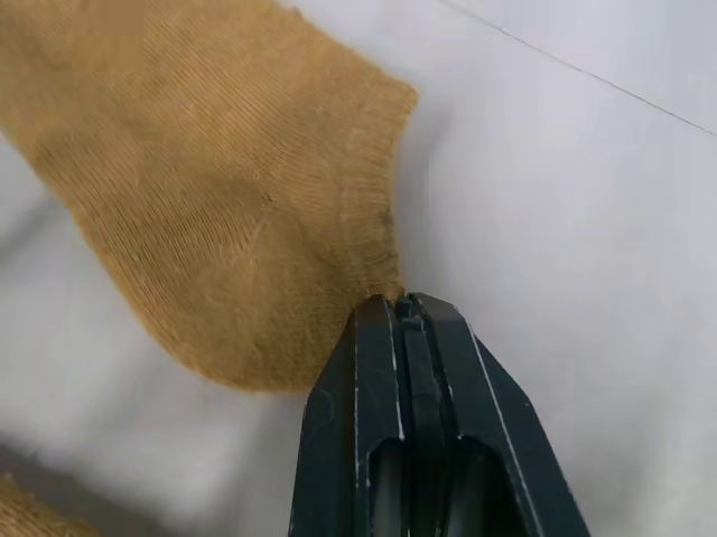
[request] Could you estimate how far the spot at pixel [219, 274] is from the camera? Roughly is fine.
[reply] 0.10 meters
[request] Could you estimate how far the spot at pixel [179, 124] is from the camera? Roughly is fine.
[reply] 0.11 meters
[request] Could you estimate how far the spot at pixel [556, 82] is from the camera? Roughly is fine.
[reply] 0.15 meters
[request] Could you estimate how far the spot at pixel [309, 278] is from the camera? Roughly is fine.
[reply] 0.10 meters
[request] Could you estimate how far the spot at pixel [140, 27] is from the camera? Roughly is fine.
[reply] 0.12 meters
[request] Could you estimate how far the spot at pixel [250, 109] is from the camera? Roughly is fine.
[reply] 0.11 meters
